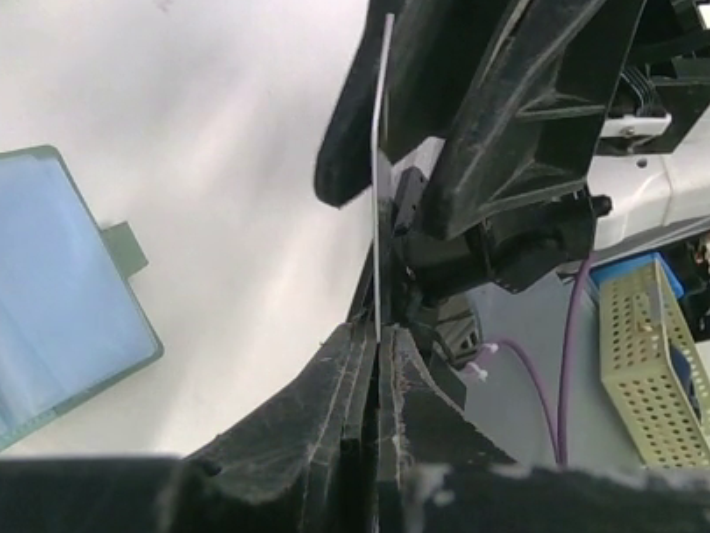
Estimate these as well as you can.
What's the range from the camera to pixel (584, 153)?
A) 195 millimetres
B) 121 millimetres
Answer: A) 195 millimetres
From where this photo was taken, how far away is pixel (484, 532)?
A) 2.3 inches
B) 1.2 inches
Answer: B) 1.2 inches
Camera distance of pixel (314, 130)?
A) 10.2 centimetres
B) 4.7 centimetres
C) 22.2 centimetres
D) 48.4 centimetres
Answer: D) 48.4 centimetres
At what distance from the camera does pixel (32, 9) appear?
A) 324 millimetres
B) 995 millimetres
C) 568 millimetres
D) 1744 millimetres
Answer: A) 324 millimetres
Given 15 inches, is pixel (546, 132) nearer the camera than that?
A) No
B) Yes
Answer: B) Yes
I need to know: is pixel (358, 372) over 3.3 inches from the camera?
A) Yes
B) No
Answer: A) Yes
